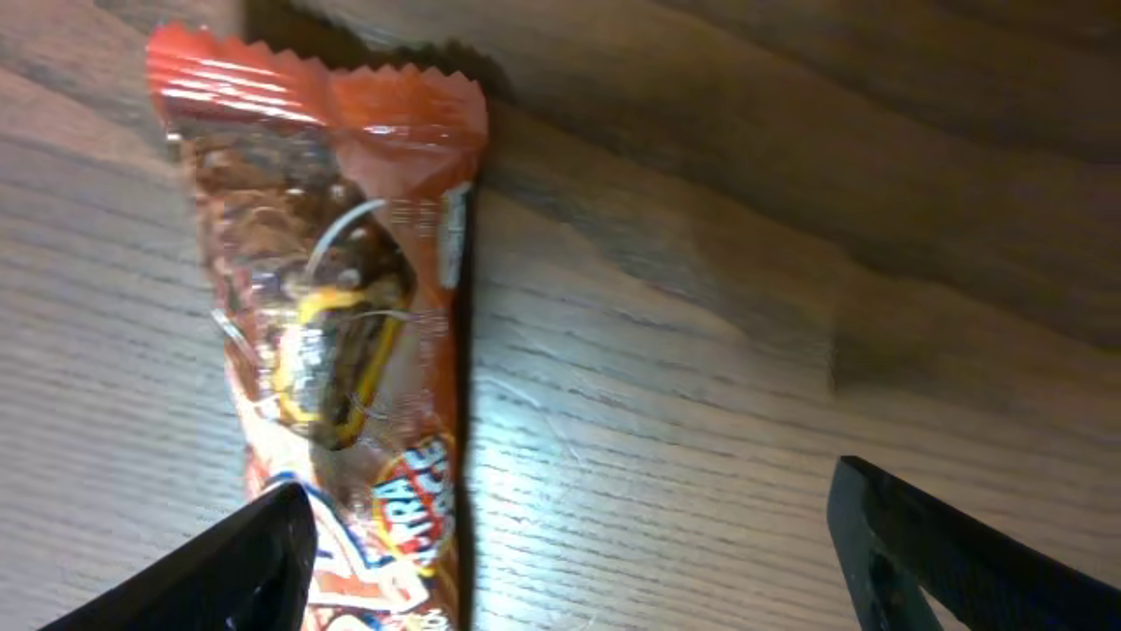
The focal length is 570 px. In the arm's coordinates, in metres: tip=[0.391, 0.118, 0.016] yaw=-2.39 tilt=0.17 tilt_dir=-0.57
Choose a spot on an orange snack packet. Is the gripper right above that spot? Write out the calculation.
Orange snack packet: at (328, 156)
Where the gripper would land: (560, 443)
Offset right in the picture ≈ -0.035 m
Offset up in the picture ≈ 0.059 m
Picture right, in the arm's axes = (cos(yaw), sin(yaw)) = (cos(-2.39), sin(-2.39)) = (-0.731, -0.683)
Picture up, in the arm's axes = (-sin(yaw), cos(yaw)) = (0.683, -0.731)
Move = offset right × picture right + offset up × picture up = -0.035 × (-0.731, -0.683) + 0.059 × (0.683, -0.731) = (0.066, -0.019) m
Target = tip + move = (0.391, 0.118) + (0.066, -0.019) = (0.457, 0.099) m
Distance to move = √(0.066² + (-0.019)²) = 0.069 m
Lined up (within 0.02 m)? 0.069 ≥ 0.02, so no
